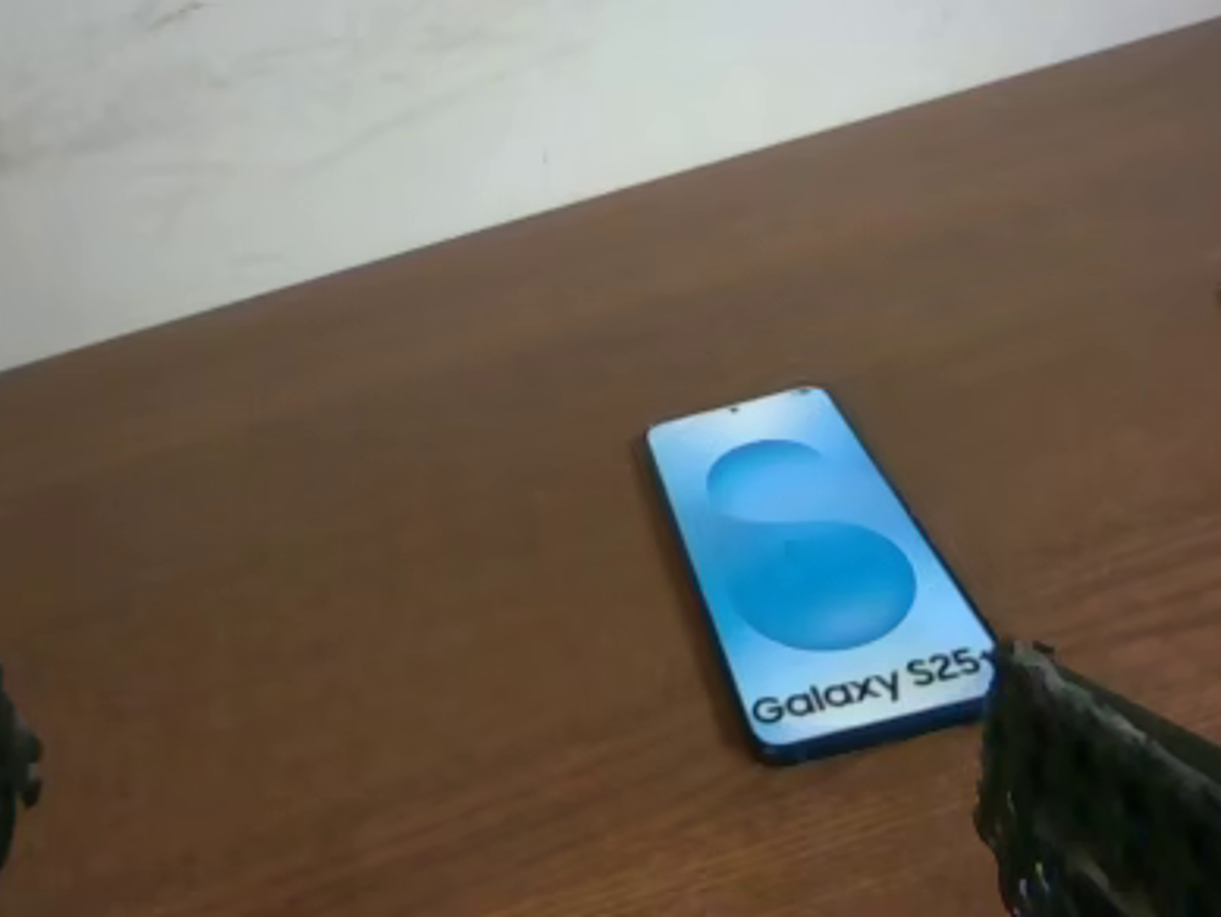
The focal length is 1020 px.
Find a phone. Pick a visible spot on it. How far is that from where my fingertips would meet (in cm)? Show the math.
Where the fingertips would meet: at (497, 714), depth ≈ 9.5 cm
Phone: at (852, 629), depth ≈ 30.1 cm
Ahead = object depth − fingertip depth = 30.1 − 9.5 = 20.6 cm
Right of the fingertips ≈ 10.3 cm
Down from the fingertips ≈ 4.8 cm
Distance = √(ahead² + right² + down²) = √(20.6² + 10.3² + 4.8²) = 23.5 cm
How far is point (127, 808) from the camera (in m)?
0.316
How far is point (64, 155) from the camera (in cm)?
57.1
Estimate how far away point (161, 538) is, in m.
0.436
